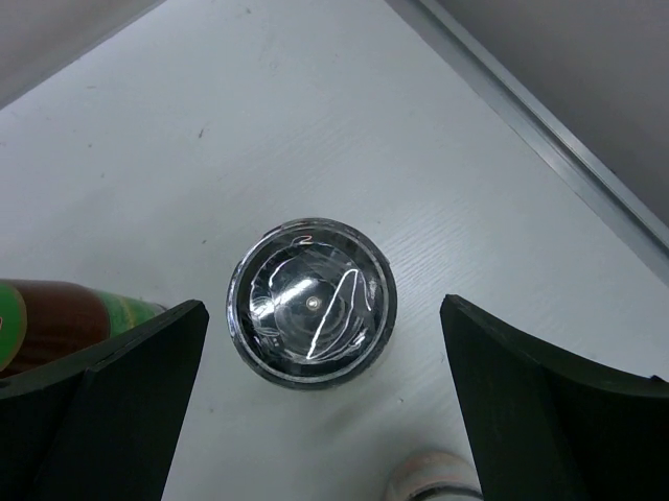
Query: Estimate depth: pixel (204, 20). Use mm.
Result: approximately 356 mm
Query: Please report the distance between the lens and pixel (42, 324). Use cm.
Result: approximately 17.1 cm
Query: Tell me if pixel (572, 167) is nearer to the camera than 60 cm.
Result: yes
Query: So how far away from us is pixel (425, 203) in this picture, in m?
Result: approximately 0.290 m
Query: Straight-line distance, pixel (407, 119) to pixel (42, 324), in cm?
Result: approximately 25.9 cm
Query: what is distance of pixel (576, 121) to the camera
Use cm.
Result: approximately 30.8 cm
